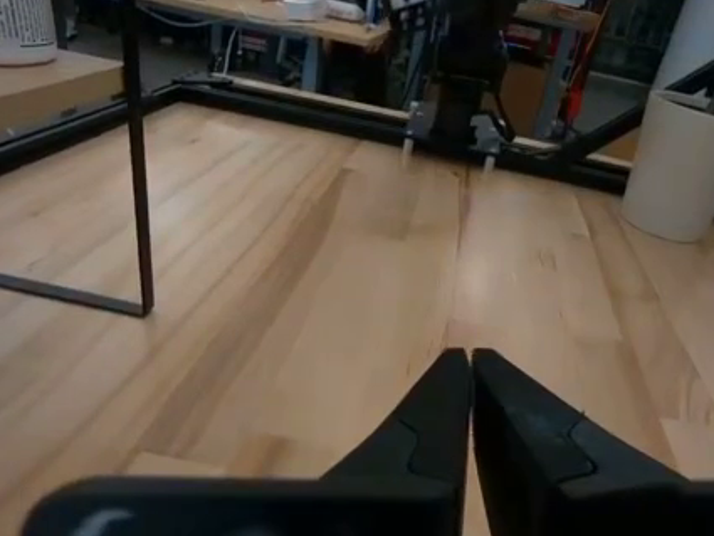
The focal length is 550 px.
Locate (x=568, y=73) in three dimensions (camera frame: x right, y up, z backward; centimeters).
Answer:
(99.7, 92.0, -247.7)

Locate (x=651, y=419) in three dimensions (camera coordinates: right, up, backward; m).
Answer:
(0.181, -0.094, -0.313)

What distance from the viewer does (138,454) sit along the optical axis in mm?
260

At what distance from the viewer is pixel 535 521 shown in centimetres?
6.7

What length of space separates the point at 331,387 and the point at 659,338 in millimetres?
259

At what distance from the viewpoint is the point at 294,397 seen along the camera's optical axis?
302 millimetres

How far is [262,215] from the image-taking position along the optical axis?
0.490 meters

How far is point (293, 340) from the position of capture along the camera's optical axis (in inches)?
13.61

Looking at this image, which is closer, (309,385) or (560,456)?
(560,456)

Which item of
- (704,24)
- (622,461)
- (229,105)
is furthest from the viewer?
(704,24)

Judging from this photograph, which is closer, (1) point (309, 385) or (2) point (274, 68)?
(1) point (309, 385)

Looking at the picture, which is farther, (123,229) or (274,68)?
(274,68)

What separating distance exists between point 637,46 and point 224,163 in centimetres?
499.4

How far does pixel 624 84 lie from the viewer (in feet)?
15.697

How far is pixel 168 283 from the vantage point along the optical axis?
0.385 m

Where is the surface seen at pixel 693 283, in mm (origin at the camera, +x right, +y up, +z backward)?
(322, -14, -485)

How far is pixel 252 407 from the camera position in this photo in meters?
0.293

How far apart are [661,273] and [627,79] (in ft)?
16.699

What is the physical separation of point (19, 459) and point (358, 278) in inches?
9.23

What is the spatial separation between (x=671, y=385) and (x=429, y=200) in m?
0.307

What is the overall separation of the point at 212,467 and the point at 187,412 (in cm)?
3.8

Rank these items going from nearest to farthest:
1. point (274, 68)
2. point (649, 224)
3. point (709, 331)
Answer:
1. point (709, 331)
2. point (649, 224)
3. point (274, 68)

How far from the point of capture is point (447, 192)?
0.601 metres
